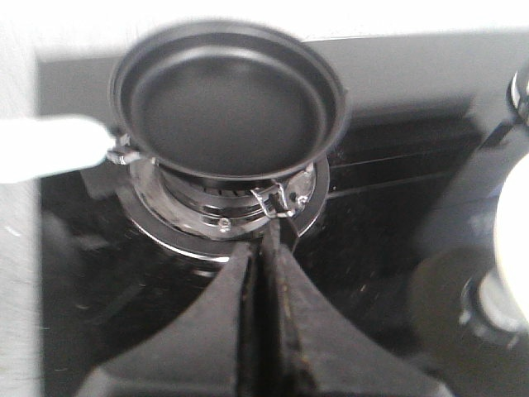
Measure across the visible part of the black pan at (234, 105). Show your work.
Actual size ≈ 16.3 cm
Edges: (117, 115), (344, 92)
Size in the image = sqrt((344 - 117)^2 + (115 - 92)^2) = 228 px
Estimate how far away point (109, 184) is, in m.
0.347
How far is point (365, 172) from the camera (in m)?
0.375
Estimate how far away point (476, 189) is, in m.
0.366
